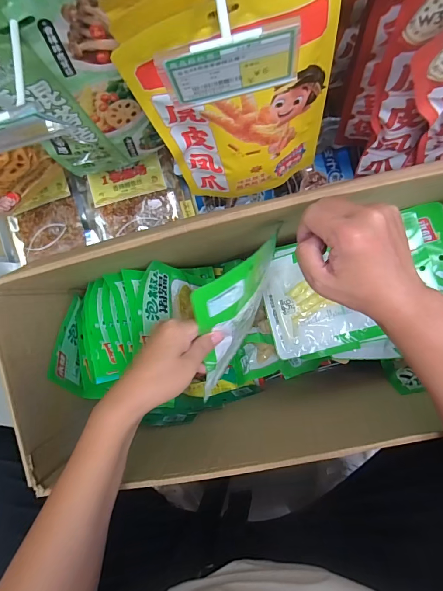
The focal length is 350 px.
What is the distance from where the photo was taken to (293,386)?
0.596 metres

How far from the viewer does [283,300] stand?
54.0cm

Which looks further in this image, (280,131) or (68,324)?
(68,324)

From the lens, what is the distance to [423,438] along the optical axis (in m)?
0.315

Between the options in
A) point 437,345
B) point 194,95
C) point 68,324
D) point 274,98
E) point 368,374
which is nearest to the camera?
point 194,95

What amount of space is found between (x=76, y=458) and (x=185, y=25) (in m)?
0.353

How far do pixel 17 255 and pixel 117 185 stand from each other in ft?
0.825

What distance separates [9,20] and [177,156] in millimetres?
167

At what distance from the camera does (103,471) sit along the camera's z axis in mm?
309

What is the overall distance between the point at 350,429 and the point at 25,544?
0.450m

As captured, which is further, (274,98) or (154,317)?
(154,317)

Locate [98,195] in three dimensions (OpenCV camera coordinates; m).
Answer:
(-0.205, -0.167, 0.587)

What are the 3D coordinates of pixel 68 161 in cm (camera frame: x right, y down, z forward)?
(-19.7, -17.3, 45.3)

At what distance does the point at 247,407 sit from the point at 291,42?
49.2 cm

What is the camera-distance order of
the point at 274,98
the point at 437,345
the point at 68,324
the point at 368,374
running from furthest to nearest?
the point at 368,374, the point at 68,324, the point at 274,98, the point at 437,345

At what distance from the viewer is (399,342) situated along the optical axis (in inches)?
11.67

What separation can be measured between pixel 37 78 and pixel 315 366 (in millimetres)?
526

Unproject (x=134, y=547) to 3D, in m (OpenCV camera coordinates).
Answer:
(-0.105, 0.304, 0.423)

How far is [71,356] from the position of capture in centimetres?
50.3

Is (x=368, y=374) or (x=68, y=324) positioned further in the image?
(x=368, y=374)

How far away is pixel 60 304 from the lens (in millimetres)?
497

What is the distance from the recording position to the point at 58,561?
28.0cm

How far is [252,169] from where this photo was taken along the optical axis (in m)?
0.404
